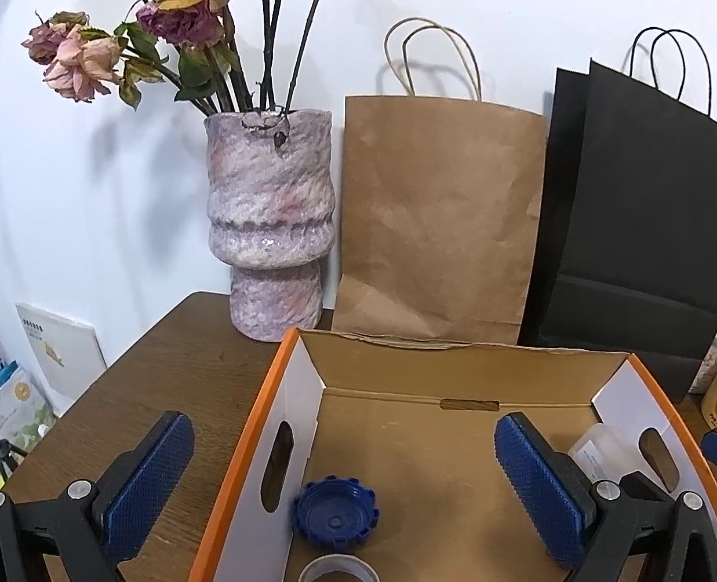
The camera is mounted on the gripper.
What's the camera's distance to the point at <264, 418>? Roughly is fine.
20 centimetres.
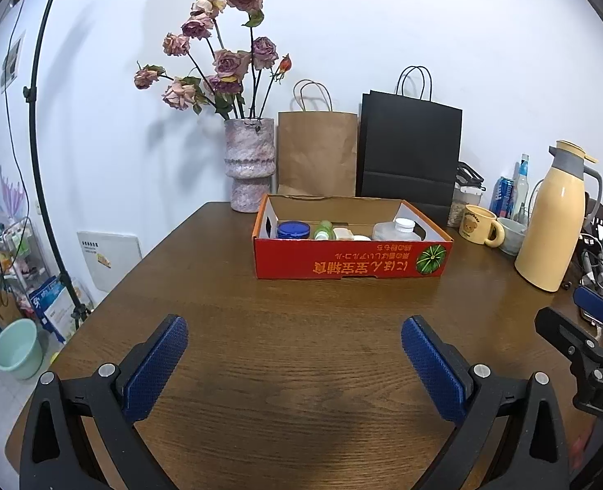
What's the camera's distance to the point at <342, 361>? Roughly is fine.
25 centimetres.
